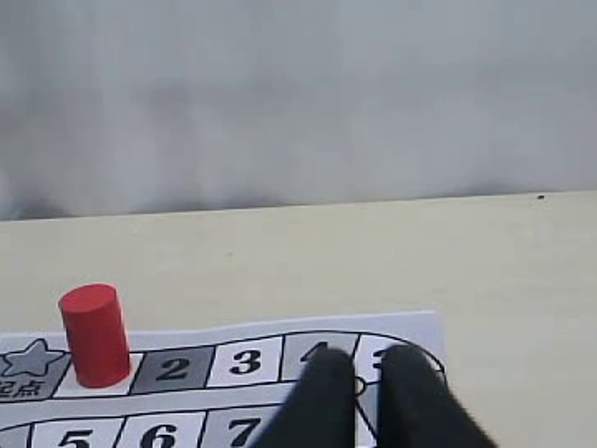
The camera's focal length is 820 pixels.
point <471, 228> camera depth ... 0.663 m
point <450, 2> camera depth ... 0.651 m
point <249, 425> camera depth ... 0.463 m
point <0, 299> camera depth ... 0.628 m
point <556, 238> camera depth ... 0.632 m
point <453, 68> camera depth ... 0.675 m
